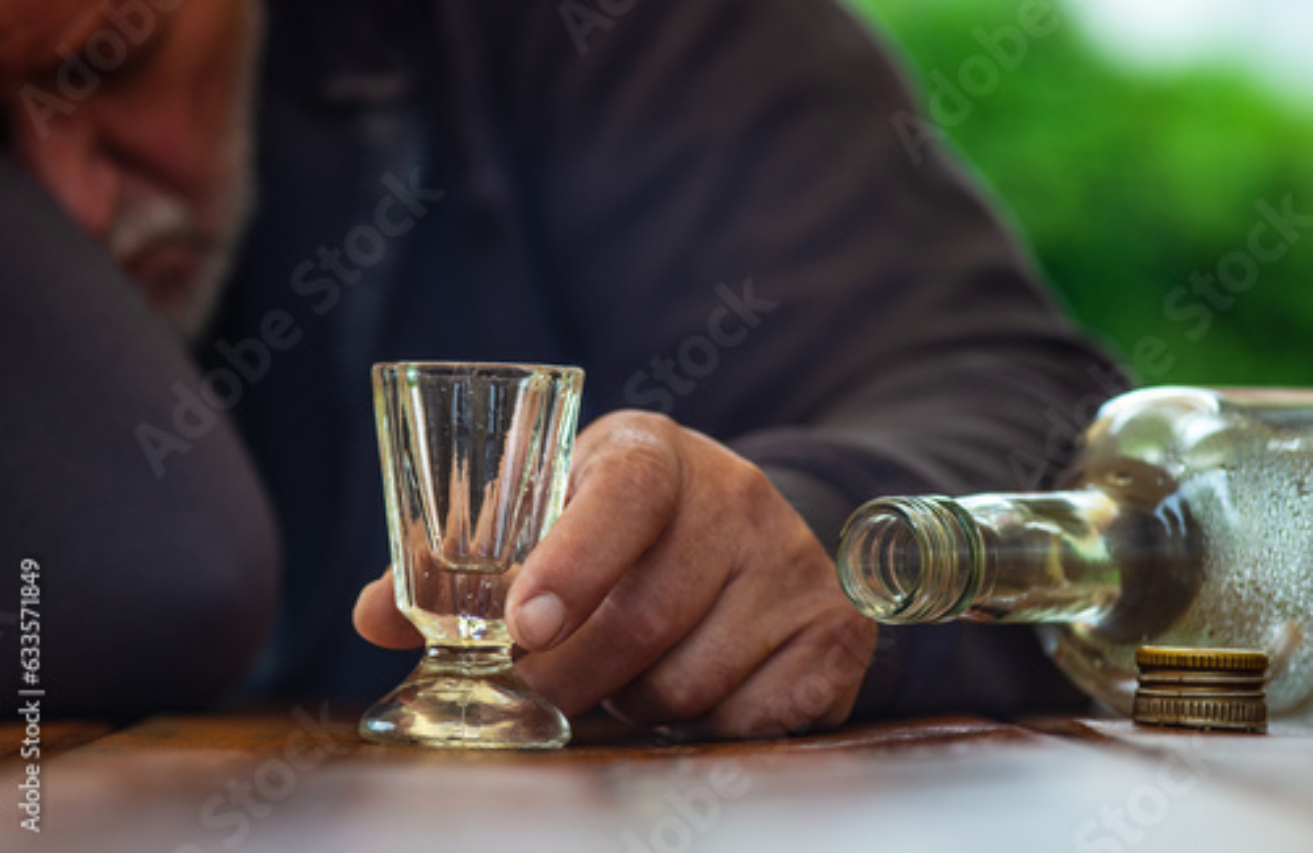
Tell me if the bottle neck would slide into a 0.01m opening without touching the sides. no
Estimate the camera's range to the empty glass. 0.616m
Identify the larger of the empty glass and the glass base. the empty glass
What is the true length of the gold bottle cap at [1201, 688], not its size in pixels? 0.032m
